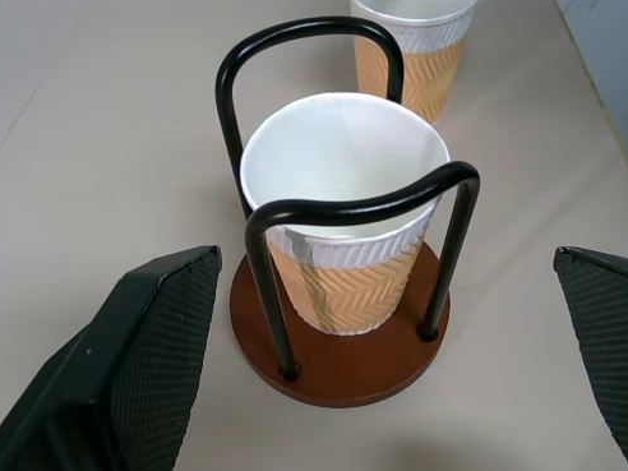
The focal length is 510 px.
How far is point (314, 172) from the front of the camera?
207 millimetres

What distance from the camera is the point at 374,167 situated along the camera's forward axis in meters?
0.205

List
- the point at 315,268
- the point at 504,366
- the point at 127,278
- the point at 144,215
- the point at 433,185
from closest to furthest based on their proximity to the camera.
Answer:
the point at 127,278 < the point at 433,185 < the point at 315,268 < the point at 504,366 < the point at 144,215

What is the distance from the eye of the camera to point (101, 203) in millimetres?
297

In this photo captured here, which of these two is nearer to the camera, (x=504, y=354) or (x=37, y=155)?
(x=504, y=354)

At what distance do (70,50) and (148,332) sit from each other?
1.274 feet

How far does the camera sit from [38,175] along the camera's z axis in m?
0.312

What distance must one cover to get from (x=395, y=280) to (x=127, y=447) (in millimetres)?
139

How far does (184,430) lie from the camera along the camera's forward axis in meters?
0.086

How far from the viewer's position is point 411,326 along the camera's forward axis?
232mm

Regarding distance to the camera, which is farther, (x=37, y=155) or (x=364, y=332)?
(x=37, y=155)

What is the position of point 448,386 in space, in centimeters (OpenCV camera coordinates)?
(6.0, 6.8, 22.4)

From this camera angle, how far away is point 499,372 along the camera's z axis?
0.226 metres

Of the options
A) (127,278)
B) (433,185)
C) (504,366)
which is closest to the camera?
(127,278)

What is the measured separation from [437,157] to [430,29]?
11.4 centimetres

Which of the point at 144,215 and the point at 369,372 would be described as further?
the point at 144,215

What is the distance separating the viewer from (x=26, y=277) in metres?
0.270

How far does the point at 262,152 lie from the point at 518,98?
0.739 feet

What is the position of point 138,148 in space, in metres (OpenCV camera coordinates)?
(-0.111, -0.055, 0.321)

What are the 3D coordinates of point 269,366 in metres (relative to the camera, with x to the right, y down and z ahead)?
(-0.019, 0.058, 0.225)

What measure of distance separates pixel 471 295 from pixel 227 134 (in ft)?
0.470

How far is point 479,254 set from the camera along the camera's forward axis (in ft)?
0.863

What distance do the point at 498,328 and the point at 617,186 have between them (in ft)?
0.411
